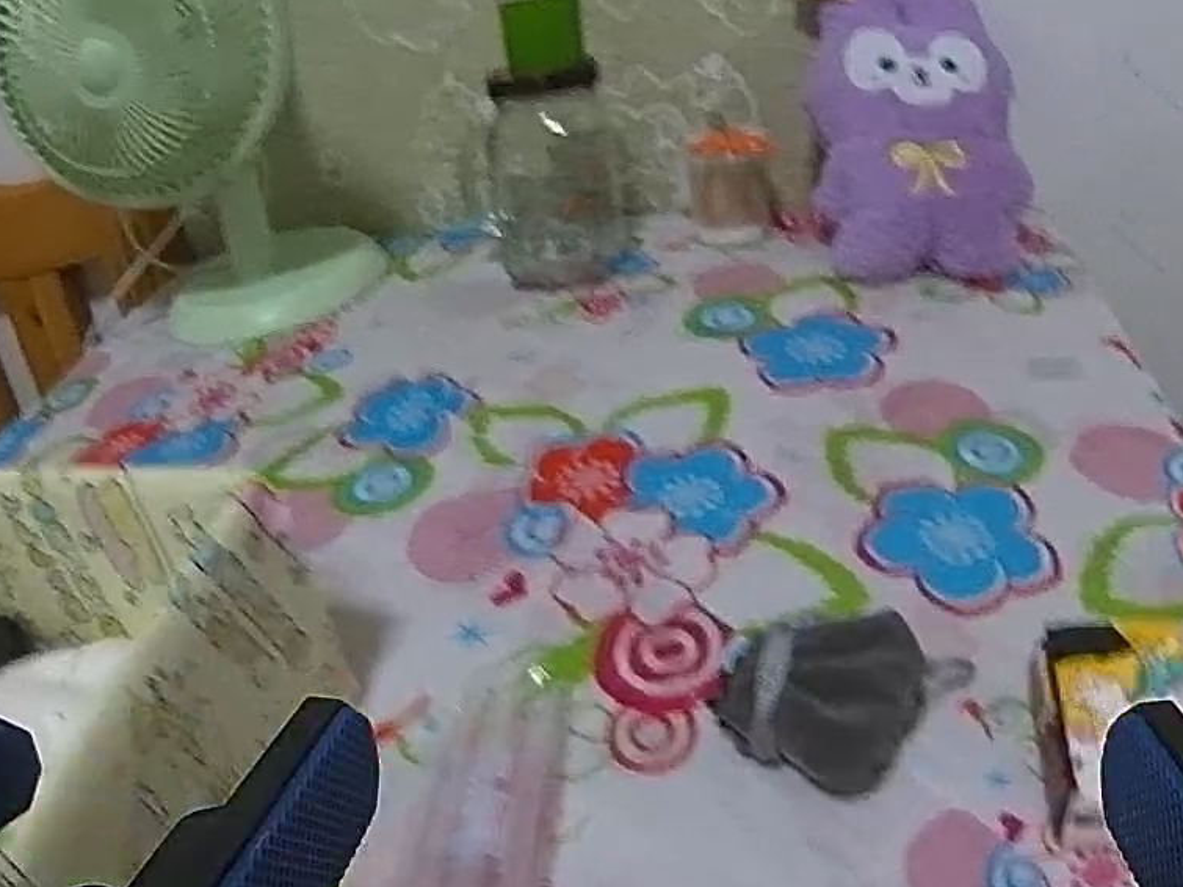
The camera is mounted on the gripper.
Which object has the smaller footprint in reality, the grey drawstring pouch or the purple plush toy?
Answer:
The grey drawstring pouch
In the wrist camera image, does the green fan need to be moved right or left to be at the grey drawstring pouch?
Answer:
Right
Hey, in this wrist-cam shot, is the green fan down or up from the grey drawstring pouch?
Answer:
Up
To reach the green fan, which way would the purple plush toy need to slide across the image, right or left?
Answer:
Left
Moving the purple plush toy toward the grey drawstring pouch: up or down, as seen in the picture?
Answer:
Down
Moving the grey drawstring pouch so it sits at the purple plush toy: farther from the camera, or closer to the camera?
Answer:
Farther
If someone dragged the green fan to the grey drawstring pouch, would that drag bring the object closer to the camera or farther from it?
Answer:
Closer
